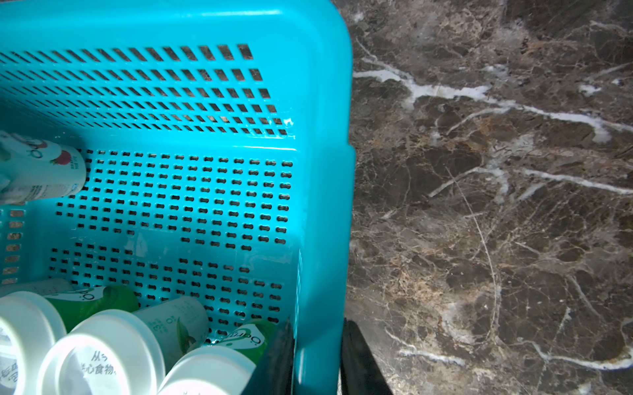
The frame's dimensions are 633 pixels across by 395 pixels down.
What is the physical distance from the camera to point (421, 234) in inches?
6.99

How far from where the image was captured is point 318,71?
89mm

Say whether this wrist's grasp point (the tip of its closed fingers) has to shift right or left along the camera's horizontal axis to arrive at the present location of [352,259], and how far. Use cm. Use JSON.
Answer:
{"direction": "right", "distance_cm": 3.3}

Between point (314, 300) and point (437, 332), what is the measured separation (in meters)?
0.147

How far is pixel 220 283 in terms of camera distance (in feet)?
0.651

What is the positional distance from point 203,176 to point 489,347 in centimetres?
26.8

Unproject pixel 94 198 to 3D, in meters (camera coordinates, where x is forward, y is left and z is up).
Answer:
(0.223, 0.220, 0.004)

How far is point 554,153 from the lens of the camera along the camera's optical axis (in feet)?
0.541

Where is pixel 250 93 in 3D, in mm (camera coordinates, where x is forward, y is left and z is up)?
(140, 40, 64)

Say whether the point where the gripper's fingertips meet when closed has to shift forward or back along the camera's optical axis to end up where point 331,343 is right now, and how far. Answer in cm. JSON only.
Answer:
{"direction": "back", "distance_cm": 1.7}

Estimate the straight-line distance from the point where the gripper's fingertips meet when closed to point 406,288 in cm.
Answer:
11.2

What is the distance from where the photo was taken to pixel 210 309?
0.199 meters

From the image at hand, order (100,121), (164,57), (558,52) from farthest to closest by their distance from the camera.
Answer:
(100,121)
(558,52)
(164,57)

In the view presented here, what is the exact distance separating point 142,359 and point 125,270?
12.2cm

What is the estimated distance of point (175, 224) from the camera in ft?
0.680

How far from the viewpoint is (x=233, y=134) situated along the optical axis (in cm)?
19.1

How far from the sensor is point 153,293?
20.6 centimetres

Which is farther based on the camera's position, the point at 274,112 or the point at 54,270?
the point at 54,270

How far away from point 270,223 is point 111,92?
14.1cm

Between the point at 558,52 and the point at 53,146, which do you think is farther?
the point at 53,146

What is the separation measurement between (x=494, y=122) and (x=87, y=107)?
12.46 inches

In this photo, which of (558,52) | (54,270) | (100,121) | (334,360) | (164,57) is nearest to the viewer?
(334,360)

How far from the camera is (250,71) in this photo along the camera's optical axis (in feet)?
0.395

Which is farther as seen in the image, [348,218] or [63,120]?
[63,120]

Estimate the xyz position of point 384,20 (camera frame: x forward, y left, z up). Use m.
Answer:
(0.189, -0.061, 0.145)

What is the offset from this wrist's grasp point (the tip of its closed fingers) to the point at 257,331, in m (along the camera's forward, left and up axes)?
(0.070, 0.042, -0.039)
